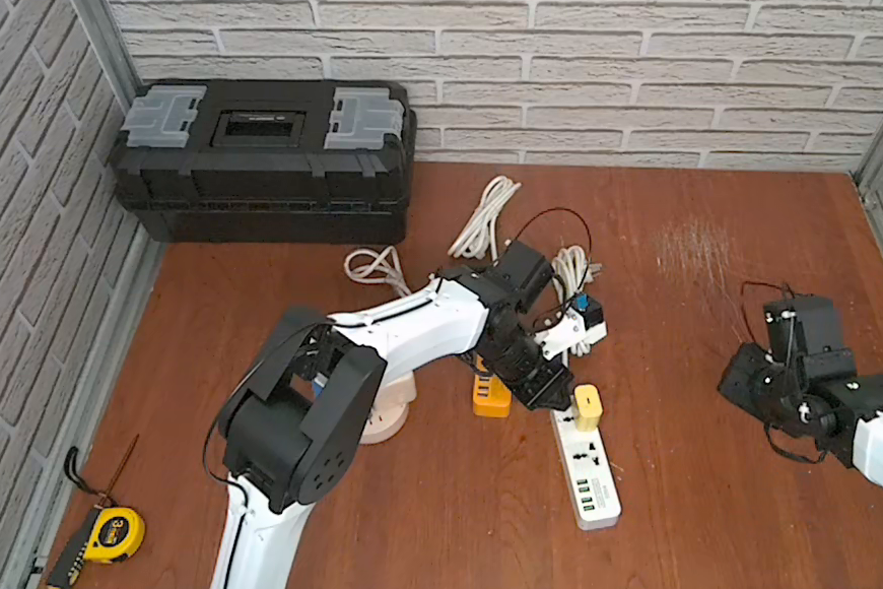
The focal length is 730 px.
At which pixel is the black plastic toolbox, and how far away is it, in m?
(192, 160), 1.005 m
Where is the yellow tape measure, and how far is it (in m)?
(108, 534), 0.835 m
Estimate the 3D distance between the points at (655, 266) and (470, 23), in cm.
45.3
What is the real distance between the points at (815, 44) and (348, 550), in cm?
95.0
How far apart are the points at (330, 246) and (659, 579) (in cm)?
64.1
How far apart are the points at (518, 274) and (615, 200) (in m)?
0.446
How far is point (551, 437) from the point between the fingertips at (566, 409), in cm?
4.2
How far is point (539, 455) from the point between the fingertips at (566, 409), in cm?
6.8
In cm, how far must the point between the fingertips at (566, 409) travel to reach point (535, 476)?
9.1
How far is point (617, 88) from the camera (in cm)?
115.5
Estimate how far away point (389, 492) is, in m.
0.897
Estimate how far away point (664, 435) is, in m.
0.946
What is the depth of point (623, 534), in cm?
86.5
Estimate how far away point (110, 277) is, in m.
1.100
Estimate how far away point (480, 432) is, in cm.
94.4
